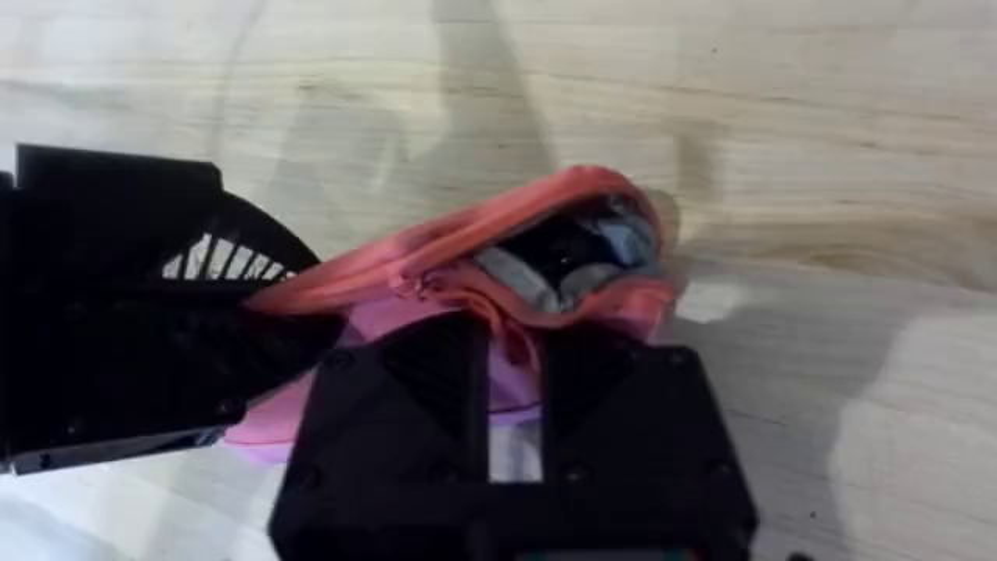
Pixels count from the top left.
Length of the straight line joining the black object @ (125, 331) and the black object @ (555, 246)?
I get 12.5 cm.
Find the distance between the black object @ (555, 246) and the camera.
Somewhere near 18.3 cm.
